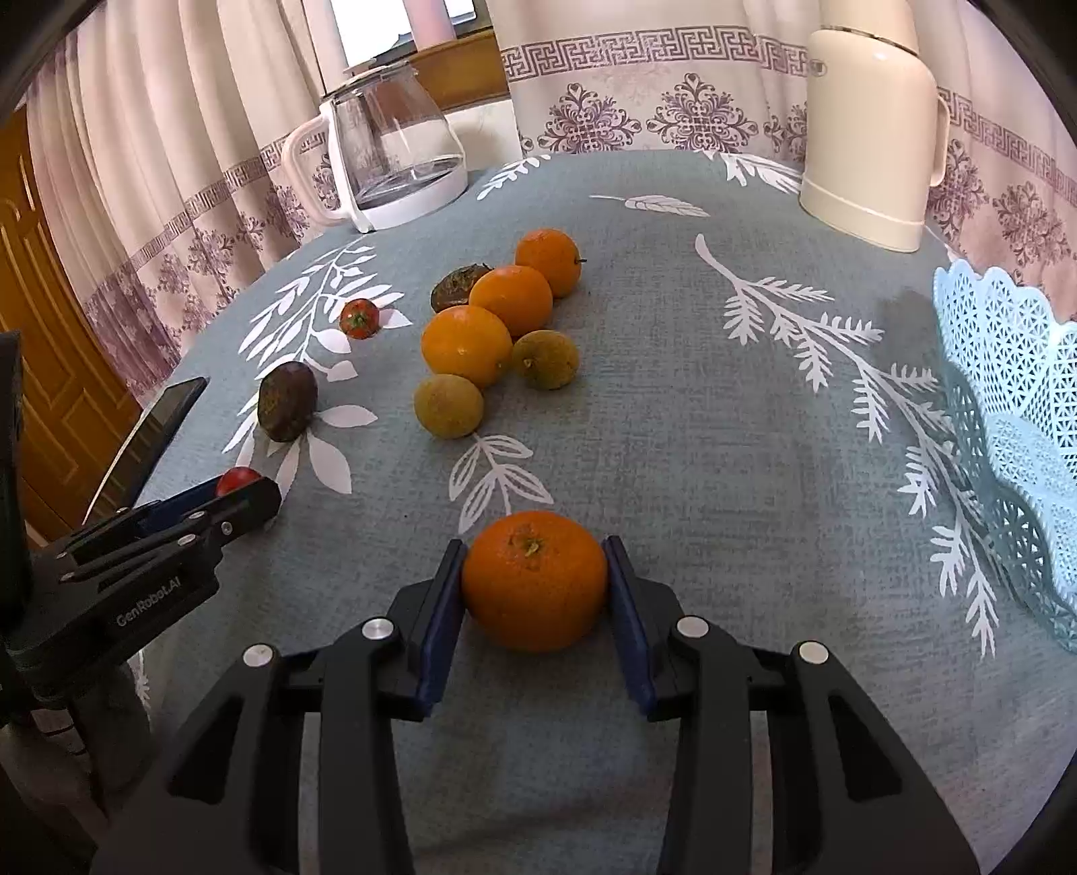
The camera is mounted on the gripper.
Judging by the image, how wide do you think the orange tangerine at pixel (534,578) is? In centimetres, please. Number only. 3.7
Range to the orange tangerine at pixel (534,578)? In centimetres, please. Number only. 9.3
